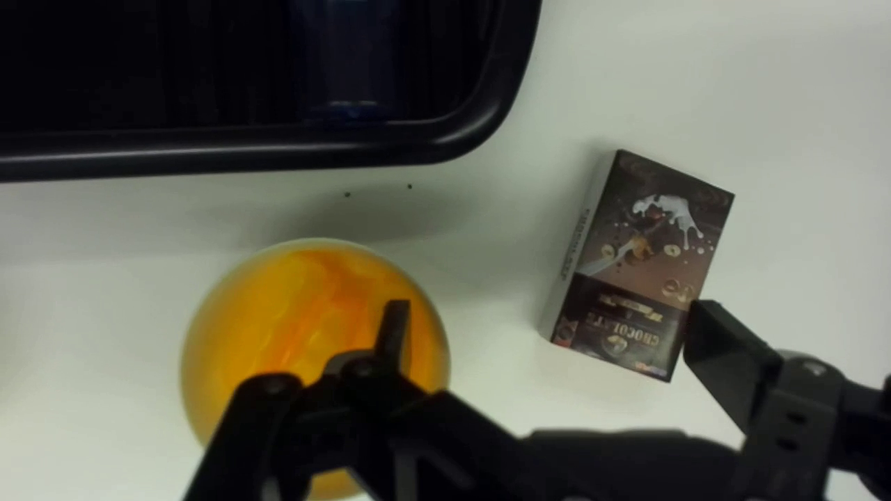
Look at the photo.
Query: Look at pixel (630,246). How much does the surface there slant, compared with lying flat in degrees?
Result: 3°
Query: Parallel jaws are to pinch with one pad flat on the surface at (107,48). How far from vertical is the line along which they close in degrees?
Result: 2°
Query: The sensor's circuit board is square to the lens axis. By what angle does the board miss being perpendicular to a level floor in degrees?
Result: 82°
